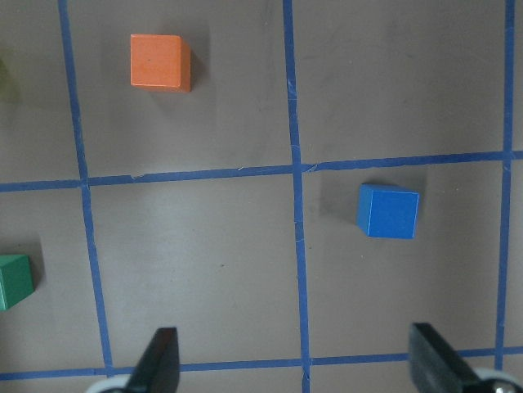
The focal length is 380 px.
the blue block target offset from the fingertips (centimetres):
right by 11, up by 3, forward by 23
